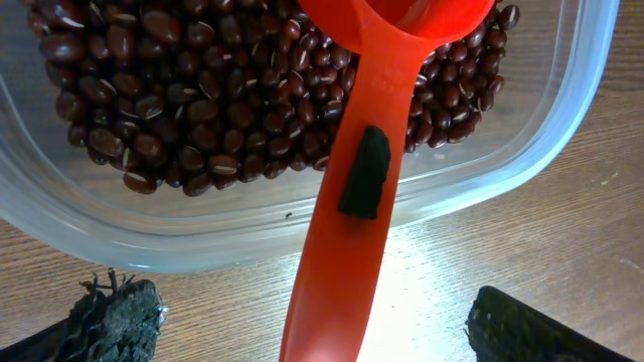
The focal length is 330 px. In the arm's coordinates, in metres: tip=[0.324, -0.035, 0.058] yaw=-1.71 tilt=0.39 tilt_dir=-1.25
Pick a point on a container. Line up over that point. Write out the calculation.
Container: at (168, 232)
Where the gripper would land: (270, 219)
Gap right in the image ≈ -0.037 m
Gap up in the image ≈ 0.028 m, after correcting for the viewing angle (in raw pixels, the point is below the landing spot)
Image right, in the arm's axes = (cos(yaw), sin(yaw)) = (cos(-1.71), sin(-1.71)) = (-0.139, -0.990)
Image up, in the arm's axes = (-sin(yaw), cos(yaw)) = (0.990, -0.139)
Move = gap right × image right + gap up × image up = -0.037 × (-0.139, -0.990) + 0.028 × (0.990, -0.139) = (0.033, 0.033) m
Target = tip + move = (0.324, -0.035) + (0.033, 0.033) = (0.357, -0.002) m
Distance to move = √(0.033² + 0.033²) = 0.047 m
Lined up already (within 0.02 m)? 0.047 ≥ 0.02, so no
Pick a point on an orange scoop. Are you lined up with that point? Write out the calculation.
Orange scoop: at (396, 51)
Where the gripper would land: (270, 219)
Gap right in the image ≈ 0.014 m
Gap up in the image ≈ 0.068 m
Image right, in the arm's axes = (cos(yaw), sin(yaw)) = (cos(-1.71), sin(-1.71)) = (-0.139, -0.990)
Image up, in the arm's axes = (-sin(yaw), cos(yaw)) = (0.990, -0.139)
Move = gap right × image right + gap up × image up = 0.014 × (-0.139, -0.990) + 0.068 × (0.990, -0.139) = (0.065, -0.023) m
Target = tip + move = (0.324, -0.035) + (0.065, -0.023) = (0.389, -0.058) m
Distance to move = √(0.065² + (-0.023)²) = 0.069 m
Lined up (within 0.02 m)? 0.069 ≥ 0.02, so no
